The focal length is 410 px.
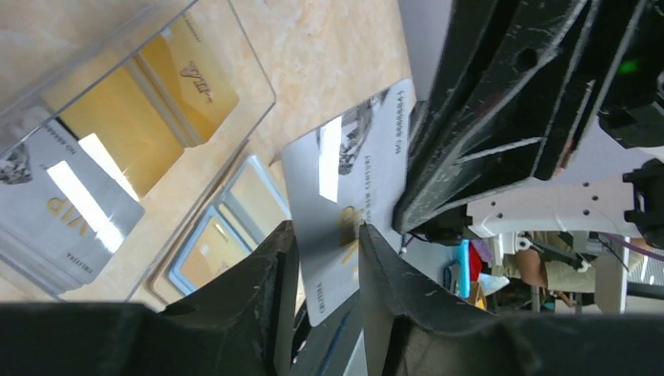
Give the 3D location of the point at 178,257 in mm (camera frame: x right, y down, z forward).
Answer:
(-118, 53, 314)

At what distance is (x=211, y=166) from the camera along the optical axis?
13.64 inches

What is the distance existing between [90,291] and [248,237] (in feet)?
0.475

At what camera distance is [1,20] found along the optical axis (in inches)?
8.32

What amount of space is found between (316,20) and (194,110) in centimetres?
25.5

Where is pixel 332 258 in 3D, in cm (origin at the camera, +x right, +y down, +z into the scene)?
(0.0, 2.5, 14.9)

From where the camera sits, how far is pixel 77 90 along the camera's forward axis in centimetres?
24.7

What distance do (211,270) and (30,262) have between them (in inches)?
5.81

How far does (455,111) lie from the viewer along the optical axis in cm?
16.9

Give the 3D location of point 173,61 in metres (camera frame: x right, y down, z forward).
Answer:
(-0.106, -0.085, 0.272)

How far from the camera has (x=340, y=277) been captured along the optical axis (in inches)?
6.29

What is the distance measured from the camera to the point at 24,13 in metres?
0.220

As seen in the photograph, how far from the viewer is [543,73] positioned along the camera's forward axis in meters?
0.172

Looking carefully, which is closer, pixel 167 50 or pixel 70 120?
pixel 70 120

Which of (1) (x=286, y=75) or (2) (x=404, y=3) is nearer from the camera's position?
(1) (x=286, y=75)

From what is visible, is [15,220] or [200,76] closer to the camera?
[15,220]

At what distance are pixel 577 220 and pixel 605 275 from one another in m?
0.791

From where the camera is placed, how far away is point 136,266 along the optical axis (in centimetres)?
28.8

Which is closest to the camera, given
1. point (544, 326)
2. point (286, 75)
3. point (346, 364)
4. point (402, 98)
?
point (544, 326)

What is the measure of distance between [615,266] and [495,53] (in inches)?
44.96

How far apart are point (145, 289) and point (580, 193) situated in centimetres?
48.1

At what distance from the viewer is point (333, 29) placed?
52.2 centimetres

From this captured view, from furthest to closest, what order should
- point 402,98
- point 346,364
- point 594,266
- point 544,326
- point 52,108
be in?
point 594,266 → point 346,364 → point 52,108 → point 402,98 → point 544,326
